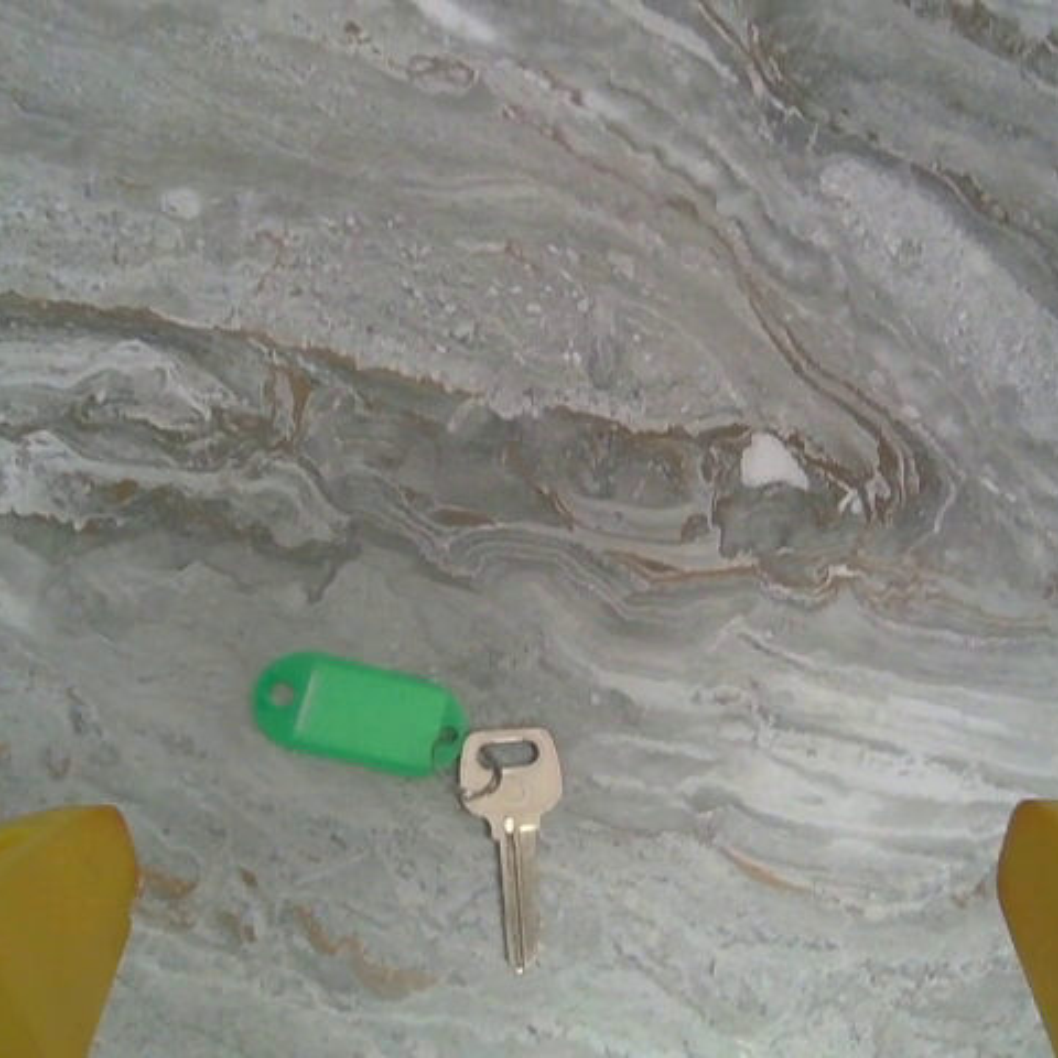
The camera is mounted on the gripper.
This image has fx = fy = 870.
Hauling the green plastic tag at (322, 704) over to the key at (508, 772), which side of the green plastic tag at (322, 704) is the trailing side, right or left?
left

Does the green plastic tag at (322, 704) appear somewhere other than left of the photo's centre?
no

